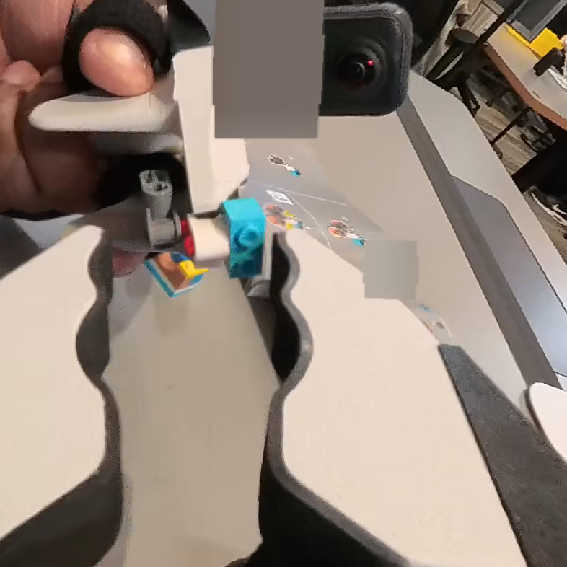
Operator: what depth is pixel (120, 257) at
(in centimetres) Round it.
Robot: 19 centimetres
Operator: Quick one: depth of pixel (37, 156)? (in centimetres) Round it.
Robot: 19 centimetres
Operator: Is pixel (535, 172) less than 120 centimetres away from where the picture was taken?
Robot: nope
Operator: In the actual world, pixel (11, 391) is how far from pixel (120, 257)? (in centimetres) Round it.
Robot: 11 centimetres
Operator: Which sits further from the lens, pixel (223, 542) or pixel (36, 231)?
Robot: pixel (36, 231)
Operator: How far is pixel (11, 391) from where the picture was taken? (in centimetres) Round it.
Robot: 8 centimetres
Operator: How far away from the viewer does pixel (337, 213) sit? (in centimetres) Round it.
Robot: 41 centimetres
